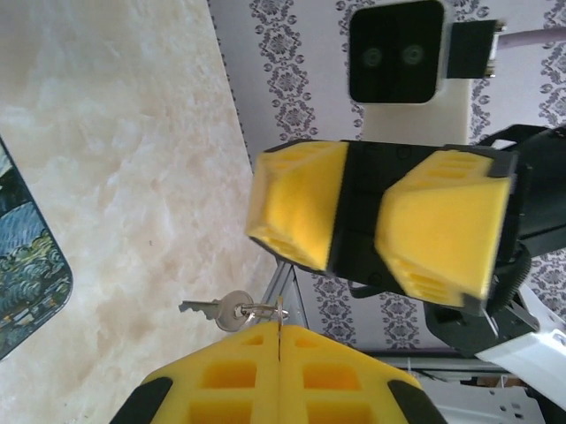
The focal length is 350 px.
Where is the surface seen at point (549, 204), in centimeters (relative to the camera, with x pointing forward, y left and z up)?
(19.1, -15.2, 0.6)

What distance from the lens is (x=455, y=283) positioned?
91mm

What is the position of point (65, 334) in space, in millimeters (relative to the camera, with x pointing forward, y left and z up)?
(236, 145, -82)

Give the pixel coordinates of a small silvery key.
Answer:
(212, 311)

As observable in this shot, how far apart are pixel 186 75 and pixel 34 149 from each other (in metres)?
0.233

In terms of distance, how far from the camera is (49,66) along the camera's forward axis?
0.809ft

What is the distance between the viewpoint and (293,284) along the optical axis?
0.725 m

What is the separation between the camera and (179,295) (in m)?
0.361

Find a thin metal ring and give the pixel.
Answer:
(265, 311)

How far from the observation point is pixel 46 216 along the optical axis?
9.15 inches

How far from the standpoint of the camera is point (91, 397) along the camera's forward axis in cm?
24.9

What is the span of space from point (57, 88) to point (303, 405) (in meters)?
0.283

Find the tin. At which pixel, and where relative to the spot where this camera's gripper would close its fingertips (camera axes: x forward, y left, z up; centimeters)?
(21,273), offset (4.8, 10.6, 1.0)

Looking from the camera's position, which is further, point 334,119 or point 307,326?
point 307,326

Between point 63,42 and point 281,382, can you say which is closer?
point 281,382

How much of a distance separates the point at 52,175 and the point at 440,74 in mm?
247

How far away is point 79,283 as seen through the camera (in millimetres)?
250

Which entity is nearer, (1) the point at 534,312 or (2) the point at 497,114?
(1) the point at 534,312

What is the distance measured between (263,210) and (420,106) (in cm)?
10.3

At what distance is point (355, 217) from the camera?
170 mm
